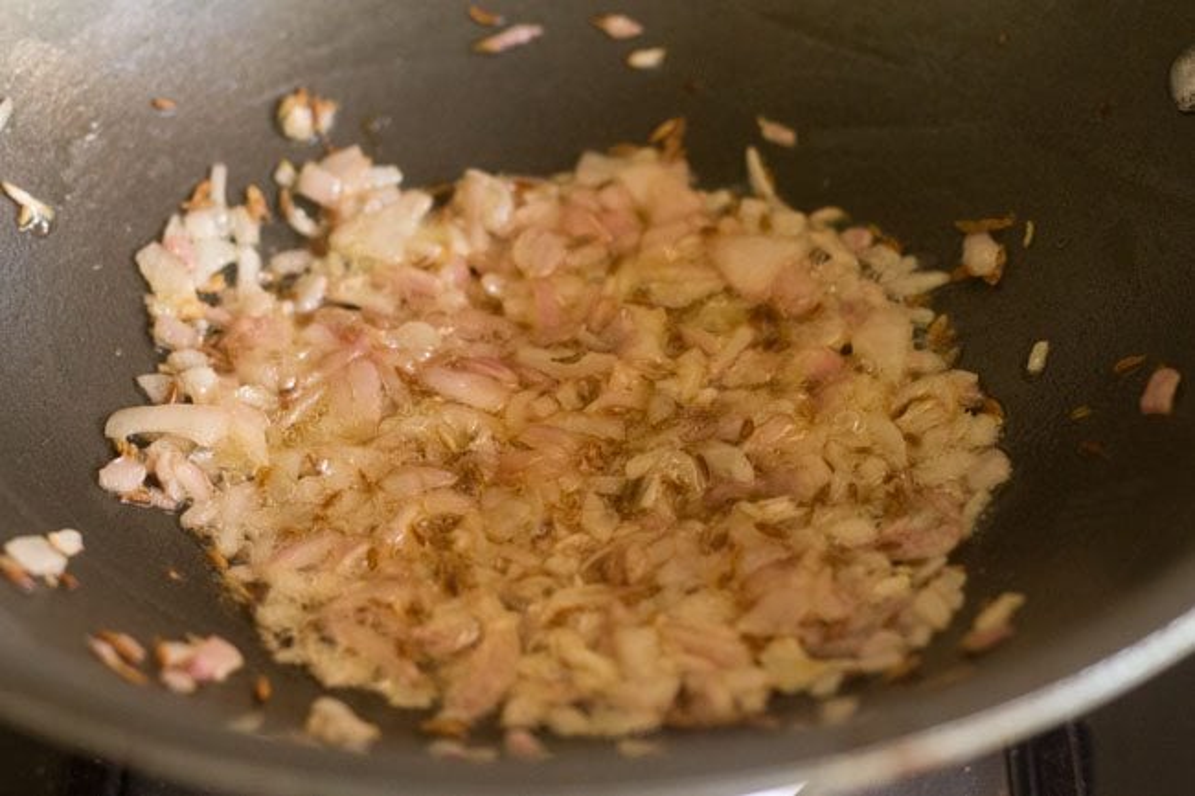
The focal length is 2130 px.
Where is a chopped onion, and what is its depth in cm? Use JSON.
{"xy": [341, 727], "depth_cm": 25.5}
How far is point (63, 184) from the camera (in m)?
0.312
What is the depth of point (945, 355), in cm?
31.1
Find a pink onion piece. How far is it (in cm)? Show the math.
Location: (467, 388)
Endpoints: (423, 374), (506, 399)
Span in the image = sqrt((506 - 423)**2 + (399 - 374)**2) = 87 px
Physical span ~ 1.2 cm
Depth = focal length * physical span / span in the image = 2130 * 1.2 / 87 = 29.4 cm
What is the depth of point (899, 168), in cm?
33.0
